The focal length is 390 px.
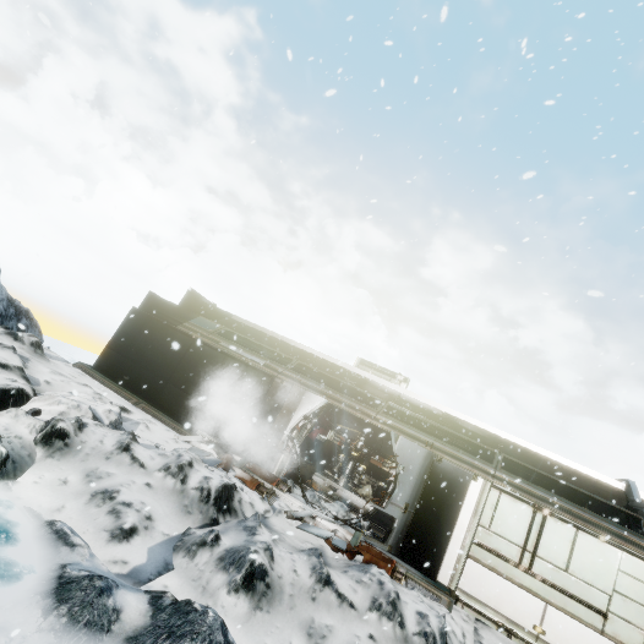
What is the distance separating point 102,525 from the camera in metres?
6.80

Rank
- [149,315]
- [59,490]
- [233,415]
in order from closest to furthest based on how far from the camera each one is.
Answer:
[59,490], [233,415], [149,315]

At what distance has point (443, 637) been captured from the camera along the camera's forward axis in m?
6.97

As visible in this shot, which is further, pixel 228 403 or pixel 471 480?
pixel 228 403

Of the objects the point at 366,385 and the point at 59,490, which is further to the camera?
the point at 366,385

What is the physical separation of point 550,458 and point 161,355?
13842 millimetres

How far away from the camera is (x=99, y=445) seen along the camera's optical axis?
866cm

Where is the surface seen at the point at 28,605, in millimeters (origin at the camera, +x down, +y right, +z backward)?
(3308, -3409, -4908)

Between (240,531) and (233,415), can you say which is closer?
(240,531)

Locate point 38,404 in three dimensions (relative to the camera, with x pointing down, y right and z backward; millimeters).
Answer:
(1858, -6346, -9203)

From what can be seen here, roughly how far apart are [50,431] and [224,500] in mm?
3734

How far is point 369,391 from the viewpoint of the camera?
14.3m

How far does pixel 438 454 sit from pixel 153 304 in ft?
42.1

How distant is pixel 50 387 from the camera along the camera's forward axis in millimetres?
11081

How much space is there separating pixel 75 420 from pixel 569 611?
11592mm

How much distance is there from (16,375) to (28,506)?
4594mm

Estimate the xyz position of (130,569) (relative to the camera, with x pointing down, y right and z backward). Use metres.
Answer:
(3.75, -2.88, -6.26)

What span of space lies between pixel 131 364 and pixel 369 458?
10.8 m

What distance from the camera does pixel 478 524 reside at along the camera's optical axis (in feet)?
33.0

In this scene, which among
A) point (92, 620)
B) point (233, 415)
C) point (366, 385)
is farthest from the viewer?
point (366, 385)

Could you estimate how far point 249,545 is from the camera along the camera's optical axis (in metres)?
7.13

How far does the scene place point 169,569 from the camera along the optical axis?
6.65 metres

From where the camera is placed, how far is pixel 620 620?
8.52m
